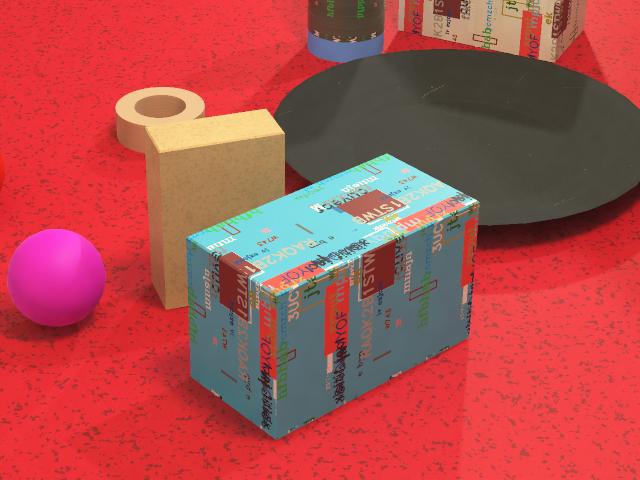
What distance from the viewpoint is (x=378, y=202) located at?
743 millimetres

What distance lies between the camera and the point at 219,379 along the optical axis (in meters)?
0.735

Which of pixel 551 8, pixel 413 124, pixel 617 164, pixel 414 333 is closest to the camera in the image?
pixel 414 333

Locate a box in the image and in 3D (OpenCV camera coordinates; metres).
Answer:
[205, 184], at (-0.057, -0.028, 0.775)

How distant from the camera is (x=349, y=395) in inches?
29.06

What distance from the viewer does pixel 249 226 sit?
722mm

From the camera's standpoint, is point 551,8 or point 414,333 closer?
point 414,333

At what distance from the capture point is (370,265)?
27.91 inches

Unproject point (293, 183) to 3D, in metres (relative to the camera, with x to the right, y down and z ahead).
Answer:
(-0.016, -0.033, 0.922)

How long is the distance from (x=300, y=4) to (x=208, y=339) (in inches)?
18.91

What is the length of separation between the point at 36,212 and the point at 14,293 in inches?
4.95

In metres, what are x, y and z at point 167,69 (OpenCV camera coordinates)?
(-0.103, -0.115, 1.055)

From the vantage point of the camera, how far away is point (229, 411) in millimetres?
733

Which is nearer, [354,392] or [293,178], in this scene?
[354,392]

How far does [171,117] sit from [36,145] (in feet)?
0.280

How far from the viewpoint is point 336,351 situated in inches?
28.25

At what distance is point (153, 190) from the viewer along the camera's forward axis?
0.784m

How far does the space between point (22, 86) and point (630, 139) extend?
395 mm
